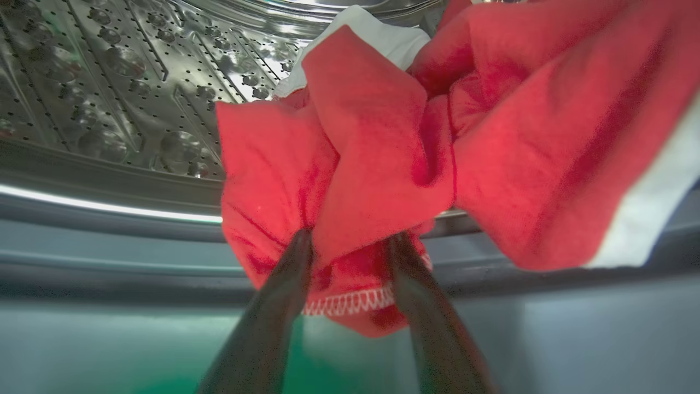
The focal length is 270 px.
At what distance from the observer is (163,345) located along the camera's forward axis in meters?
0.089

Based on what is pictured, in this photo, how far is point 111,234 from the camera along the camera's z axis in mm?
98

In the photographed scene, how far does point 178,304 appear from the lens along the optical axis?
9.7 cm

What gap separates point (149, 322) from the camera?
90mm

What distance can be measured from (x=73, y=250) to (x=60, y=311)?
21 millimetres

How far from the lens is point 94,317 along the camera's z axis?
83 millimetres

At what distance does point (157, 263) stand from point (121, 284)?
0.51 inches

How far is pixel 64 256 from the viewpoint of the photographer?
86 millimetres

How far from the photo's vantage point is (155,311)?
92mm

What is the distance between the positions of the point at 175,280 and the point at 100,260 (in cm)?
2.7

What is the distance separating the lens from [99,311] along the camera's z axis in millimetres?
84

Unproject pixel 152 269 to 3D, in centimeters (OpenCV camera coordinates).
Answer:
(-7.6, 2.9, 9.9)

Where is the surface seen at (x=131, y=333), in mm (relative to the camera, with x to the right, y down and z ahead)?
(-75, 48, 86)
